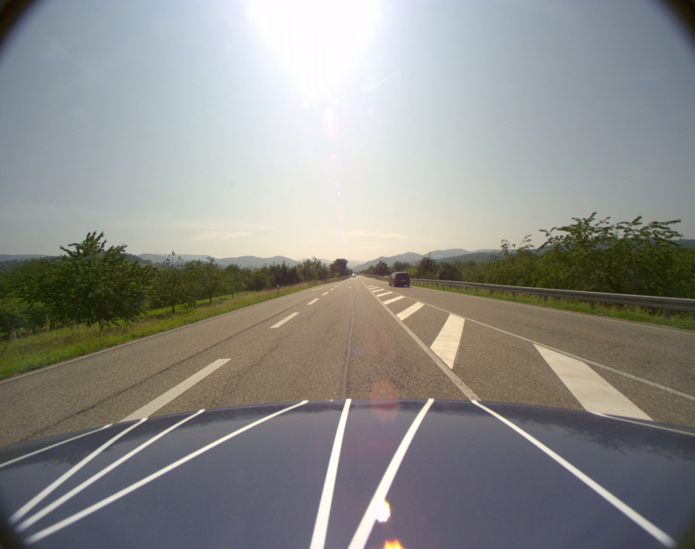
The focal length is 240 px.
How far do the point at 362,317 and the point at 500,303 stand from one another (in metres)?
7.68

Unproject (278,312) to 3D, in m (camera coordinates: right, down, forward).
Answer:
(-3.33, 1.69, 11.56)

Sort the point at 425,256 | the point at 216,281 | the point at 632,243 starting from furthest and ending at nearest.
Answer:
the point at 425,256
the point at 216,281
the point at 632,243

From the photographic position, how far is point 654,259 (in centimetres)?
1253

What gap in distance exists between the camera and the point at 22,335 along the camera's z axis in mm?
19371

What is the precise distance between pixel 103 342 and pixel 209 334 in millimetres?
2548

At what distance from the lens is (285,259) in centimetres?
7894

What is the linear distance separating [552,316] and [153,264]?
88.5ft

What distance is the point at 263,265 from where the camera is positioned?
71.2 m

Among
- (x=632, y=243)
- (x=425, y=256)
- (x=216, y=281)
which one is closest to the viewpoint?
(x=632, y=243)

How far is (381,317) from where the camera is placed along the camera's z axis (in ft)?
30.3

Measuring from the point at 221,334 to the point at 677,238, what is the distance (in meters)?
21.7

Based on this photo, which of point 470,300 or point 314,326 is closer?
point 314,326

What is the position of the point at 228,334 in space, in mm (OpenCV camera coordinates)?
(-3732, 1787, 7584)

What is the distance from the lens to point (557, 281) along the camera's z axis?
16396 mm

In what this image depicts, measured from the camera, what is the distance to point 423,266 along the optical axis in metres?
51.7

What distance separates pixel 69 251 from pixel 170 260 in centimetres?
1015

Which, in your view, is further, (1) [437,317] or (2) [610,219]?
(2) [610,219]

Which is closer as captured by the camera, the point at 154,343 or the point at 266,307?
the point at 154,343

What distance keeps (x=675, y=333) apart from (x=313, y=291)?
902 inches

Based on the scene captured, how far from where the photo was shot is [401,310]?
10989mm

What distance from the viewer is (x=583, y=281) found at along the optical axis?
15.2 m

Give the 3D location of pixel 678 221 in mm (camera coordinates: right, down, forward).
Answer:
(17512, -2976, 12980)
